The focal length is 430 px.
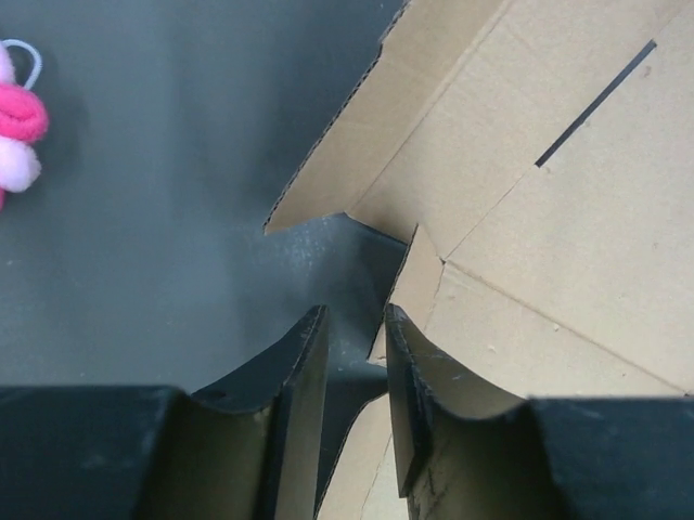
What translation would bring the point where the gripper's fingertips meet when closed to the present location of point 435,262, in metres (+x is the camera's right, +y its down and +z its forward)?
(0.036, -0.018, 0.039)

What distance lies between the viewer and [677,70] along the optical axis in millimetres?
174

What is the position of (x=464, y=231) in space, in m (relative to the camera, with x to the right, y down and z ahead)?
(0.050, -0.013, 0.190)

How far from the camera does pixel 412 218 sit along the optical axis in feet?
0.593

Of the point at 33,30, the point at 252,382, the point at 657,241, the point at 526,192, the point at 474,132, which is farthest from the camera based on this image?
the point at 657,241

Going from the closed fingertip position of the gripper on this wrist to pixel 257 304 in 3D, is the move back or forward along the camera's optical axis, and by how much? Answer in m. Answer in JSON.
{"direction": "forward", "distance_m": 0.020}

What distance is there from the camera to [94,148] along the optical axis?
0.458 ft

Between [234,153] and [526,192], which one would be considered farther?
[526,192]

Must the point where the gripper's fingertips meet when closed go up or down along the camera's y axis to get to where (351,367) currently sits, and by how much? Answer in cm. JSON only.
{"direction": "down", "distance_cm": 2.9}

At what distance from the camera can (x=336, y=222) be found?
0.181 metres

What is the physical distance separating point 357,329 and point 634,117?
152 millimetres

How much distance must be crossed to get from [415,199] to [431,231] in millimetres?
17

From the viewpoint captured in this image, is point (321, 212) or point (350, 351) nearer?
point (321, 212)

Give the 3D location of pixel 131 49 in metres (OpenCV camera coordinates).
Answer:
(-0.074, -0.071, 0.141)

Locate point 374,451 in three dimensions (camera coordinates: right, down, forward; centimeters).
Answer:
(1.0, 8.6, 19.0)

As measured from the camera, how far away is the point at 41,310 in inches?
5.41

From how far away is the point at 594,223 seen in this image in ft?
0.681

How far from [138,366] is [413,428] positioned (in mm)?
119

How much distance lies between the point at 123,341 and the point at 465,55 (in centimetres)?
15.6

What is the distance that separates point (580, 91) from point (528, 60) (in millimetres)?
29

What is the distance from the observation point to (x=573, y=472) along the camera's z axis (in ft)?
0.098

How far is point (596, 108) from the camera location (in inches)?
6.88

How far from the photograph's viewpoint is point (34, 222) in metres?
0.134

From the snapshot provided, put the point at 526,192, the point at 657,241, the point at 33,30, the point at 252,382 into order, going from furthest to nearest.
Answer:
the point at 657,241 > the point at 526,192 > the point at 33,30 > the point at 252,382

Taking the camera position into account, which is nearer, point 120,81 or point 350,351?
point 120,81

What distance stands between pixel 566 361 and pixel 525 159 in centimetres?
12.8

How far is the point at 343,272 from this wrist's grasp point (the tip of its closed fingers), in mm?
38
